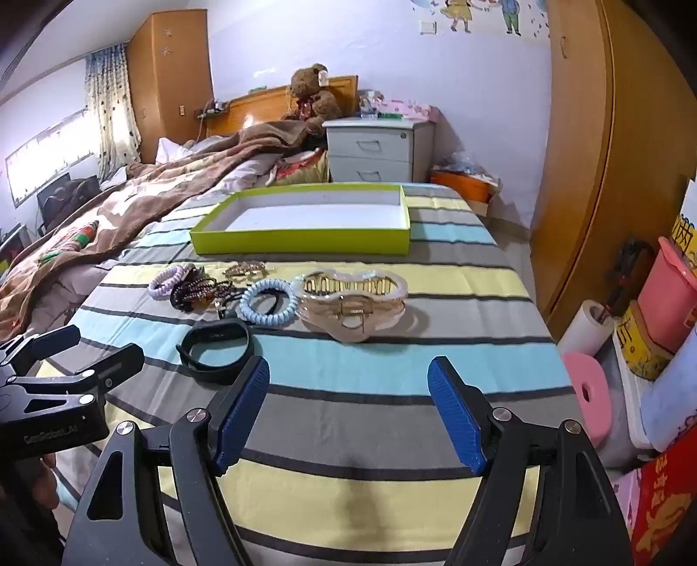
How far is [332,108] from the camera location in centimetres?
110.6

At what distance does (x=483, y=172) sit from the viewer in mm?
1190

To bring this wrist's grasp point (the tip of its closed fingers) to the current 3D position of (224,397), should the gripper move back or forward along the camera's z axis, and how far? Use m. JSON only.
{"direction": "back", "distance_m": 0.047}

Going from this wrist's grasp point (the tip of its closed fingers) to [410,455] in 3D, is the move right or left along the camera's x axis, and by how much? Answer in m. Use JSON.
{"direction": "right", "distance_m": 0.036}

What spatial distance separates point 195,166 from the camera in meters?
1.096

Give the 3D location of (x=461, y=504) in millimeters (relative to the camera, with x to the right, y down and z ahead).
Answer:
(65, 119, 105)

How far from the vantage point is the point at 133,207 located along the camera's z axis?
679 millimetres

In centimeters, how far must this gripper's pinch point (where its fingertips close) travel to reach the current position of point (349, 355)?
6.6

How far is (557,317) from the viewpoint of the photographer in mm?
656

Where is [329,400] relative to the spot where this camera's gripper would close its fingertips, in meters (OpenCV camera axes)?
(-0.012, 0.035, 0.038)

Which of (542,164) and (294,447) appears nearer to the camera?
(294,447)

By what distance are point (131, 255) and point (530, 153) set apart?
162.0 centimetres

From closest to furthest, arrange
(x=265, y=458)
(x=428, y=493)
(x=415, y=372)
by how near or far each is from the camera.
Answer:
(x=428, y=493) < (x=265, y=458) < (x=415, y=372)

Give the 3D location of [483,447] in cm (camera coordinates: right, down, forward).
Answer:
(4.0, 4.5, 6.1)

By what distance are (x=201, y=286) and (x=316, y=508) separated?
9.21 inches

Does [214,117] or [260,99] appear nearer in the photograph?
[260,99]

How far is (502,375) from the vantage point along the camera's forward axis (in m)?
0.167

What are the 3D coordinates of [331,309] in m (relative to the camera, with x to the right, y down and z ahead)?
(-0.011, 0.013, 0.197)

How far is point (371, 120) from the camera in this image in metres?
0.981

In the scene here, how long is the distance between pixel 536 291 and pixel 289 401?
1.110 metres

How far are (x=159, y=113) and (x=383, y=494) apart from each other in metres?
2.535

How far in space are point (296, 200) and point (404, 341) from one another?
310mm

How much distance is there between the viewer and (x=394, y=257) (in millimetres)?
289

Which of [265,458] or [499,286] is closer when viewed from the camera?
[265,458]

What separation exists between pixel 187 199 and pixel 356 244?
2.308 ft

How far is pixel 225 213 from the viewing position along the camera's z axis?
38.8cm

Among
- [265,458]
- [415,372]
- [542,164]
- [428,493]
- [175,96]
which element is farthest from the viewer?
[175,96]
